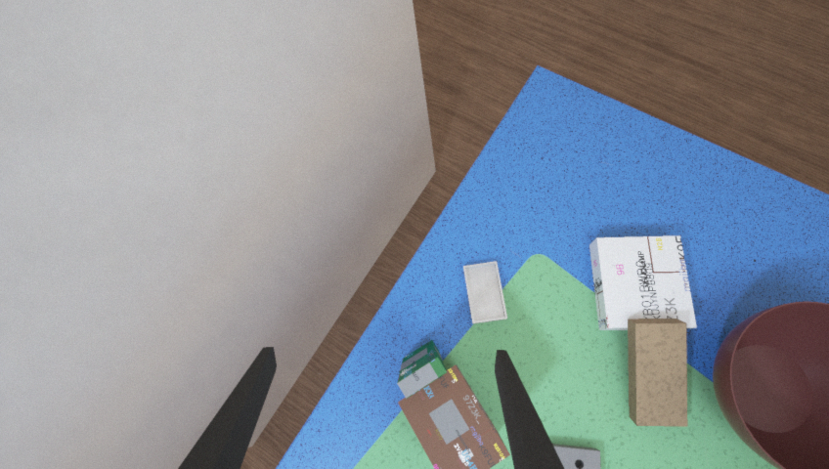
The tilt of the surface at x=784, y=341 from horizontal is 49°.
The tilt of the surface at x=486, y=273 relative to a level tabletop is 0°.
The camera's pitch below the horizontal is 72°.
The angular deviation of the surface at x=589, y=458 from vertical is 89°.
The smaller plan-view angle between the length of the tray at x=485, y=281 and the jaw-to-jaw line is 82°.
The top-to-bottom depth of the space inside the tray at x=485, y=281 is 0.8 cm.
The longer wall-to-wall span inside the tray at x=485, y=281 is 6.7 cm.
